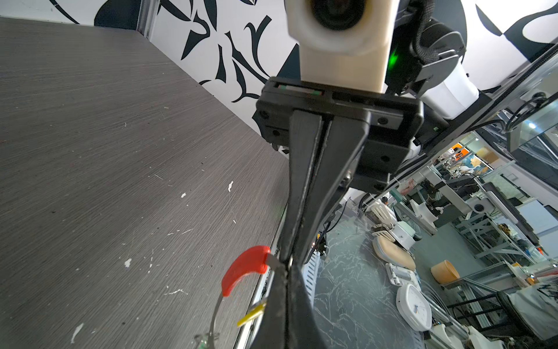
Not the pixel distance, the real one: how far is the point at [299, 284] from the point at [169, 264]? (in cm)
30.7

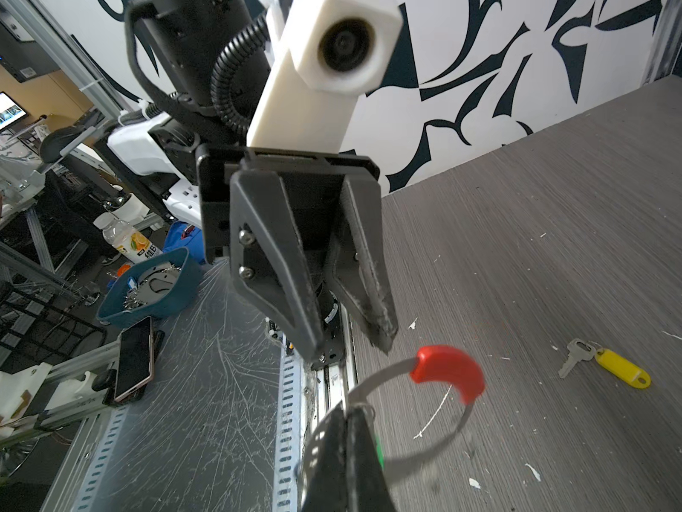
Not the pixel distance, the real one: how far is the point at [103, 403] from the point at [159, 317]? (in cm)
18.2

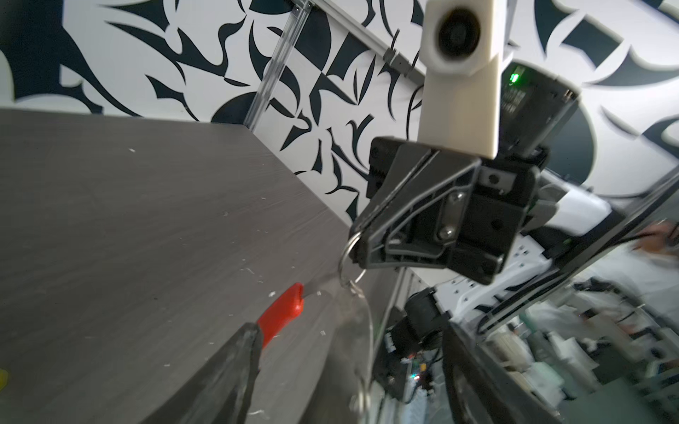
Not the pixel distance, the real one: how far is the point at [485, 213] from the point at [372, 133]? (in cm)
64.7

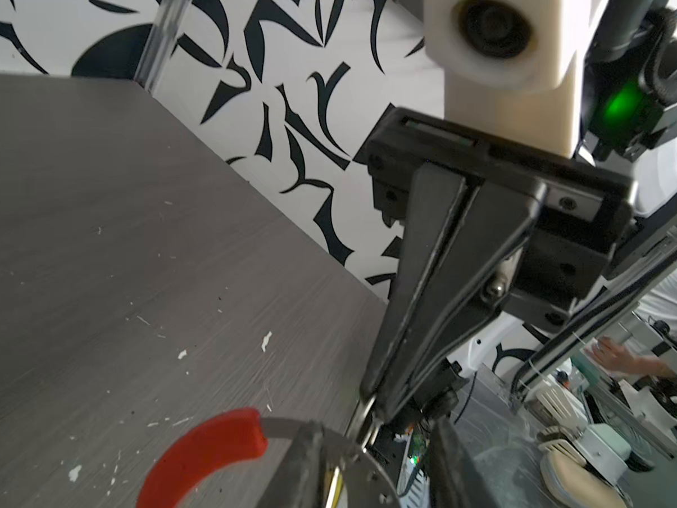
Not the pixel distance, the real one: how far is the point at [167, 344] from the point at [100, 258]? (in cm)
13.3

